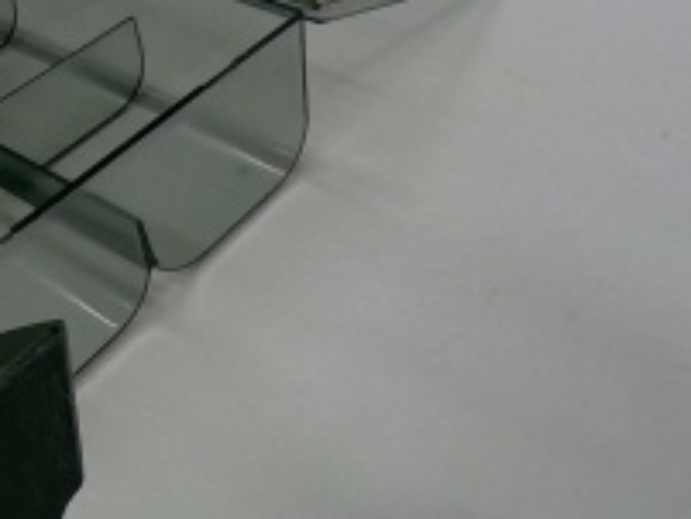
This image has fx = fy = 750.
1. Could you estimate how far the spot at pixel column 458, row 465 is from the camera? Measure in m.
0.146 meters.
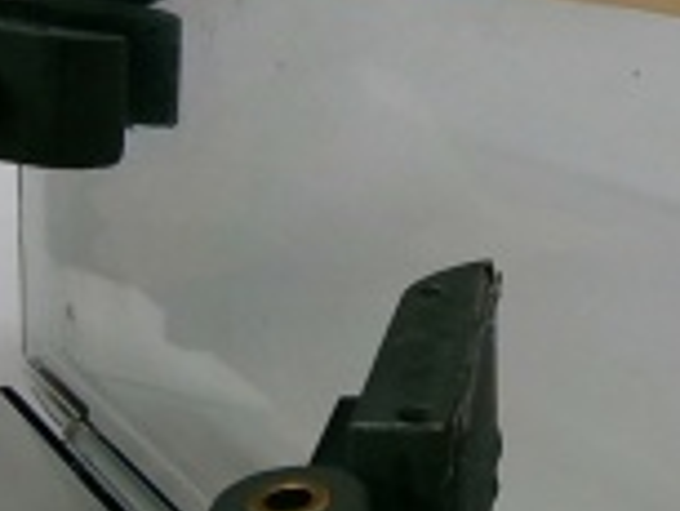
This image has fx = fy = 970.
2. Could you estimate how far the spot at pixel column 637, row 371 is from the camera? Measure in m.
0.092 meters.
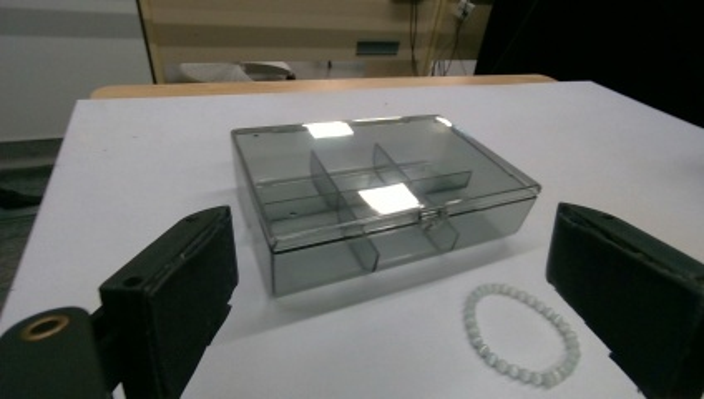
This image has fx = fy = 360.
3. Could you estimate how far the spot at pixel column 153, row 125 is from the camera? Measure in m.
0.343 meters.
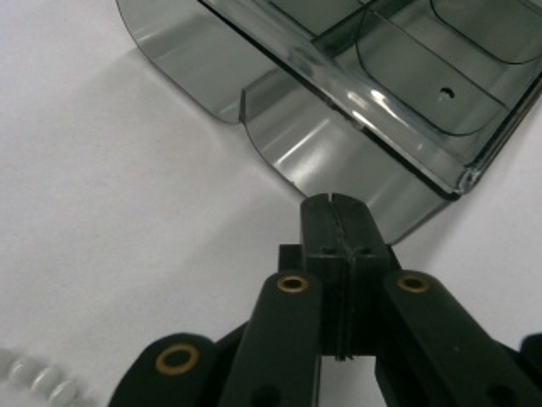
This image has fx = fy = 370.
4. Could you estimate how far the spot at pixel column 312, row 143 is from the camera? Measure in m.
0.131 meters.
